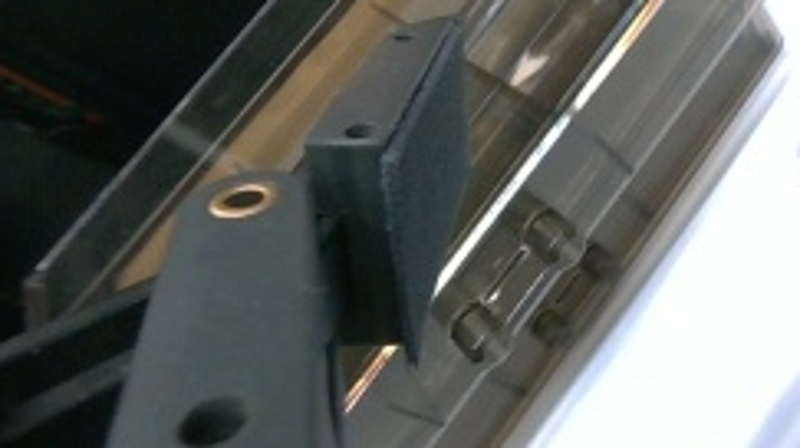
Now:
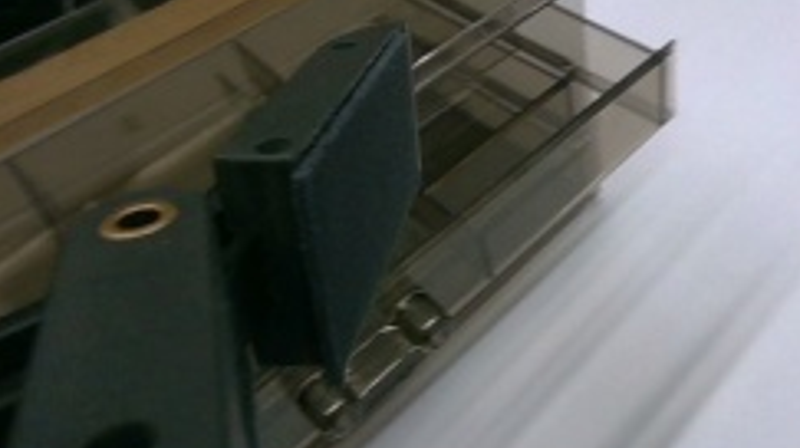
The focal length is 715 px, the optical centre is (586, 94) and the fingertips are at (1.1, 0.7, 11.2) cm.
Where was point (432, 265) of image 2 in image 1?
[550, 175]
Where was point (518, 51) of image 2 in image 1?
out of view
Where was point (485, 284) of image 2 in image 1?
[629, 179]
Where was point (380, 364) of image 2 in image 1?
[524, 287]
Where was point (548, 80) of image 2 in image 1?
out of view
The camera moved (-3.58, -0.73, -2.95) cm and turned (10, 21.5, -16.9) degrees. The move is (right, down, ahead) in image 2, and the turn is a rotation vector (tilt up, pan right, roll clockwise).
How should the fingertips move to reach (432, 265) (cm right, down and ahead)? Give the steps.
Same point in image 1: (550, 175)
Lens distortion: small
Without the rotation = (550, 175) rotated by (-10, -21.5, 16.9) degrees = (212, 261)
Shift in x = 212 − 432 = -220 px
Pixels from centre = 212 − 586 = -374 px
Depth = (focal length × move right − pixels from centre × move ahead) / shift = (715 × (-3.58) − (-374) × (-2.95)) / (-220) = (-2559.7 − 1103.3) / (-220) = -3663 / (-220) = 16.6 cm
Right of the camera = (x − centre x) × depth / focal length = (432 − 586) × 16.6 / 715 = -3.6 cm
Down from the camera = (y − centre y) × depth / focal length = (265 − 94) × 16.6 / 715 = 4.0 cm
From the fingertips = (right, down, depth) − fingertips = (-3.6, 4.0, 16.6) − (1.1, 0.7, 11.2) = (-4.7, 3.3, 5.4) cm
Between the fingers? no
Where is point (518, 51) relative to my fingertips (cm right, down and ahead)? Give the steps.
Same point in image 1: out of view, so can't triangulate
Depth by eye ≈ 22.4 cm
Right of the camera = (x − centre x) × depth / focal length = (518 − 586) × 22.4 / 715 = -2.1 cm
Down from the camera = (y − centre y) × depth / focal length = (51 − 94) × 22.4 / 715 = -1.3 cm
From the fingertips = (right, down, depth) − fingertips = (-2.1, -1.3, 22.4) − (1.1, 0.7, 11.2) = (-3.2, -2.0, 11.2) cm
Between the fingers? no
